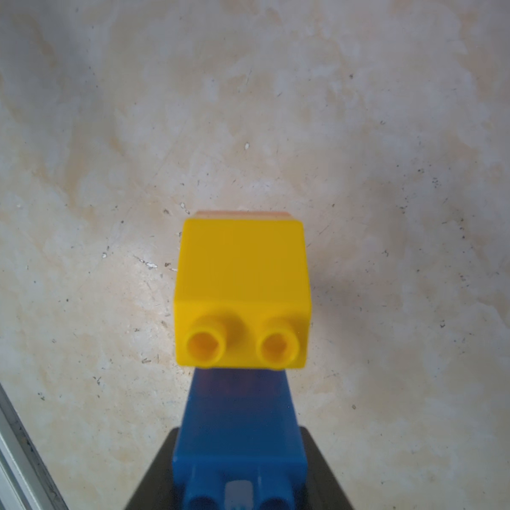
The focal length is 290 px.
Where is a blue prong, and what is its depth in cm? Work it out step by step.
Position in the image: (238, 424)
Opposite edges: (176, 439), (302, 439)
Apparent size = 302 - 176 = 126 px
Real size ≈ 3.3 cm
Depth = focal length × real size / apparent size = 290 × 3.3 / 126 = 7.6 cm
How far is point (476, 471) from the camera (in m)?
0.204
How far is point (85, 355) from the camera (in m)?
0.254
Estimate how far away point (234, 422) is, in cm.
8.0
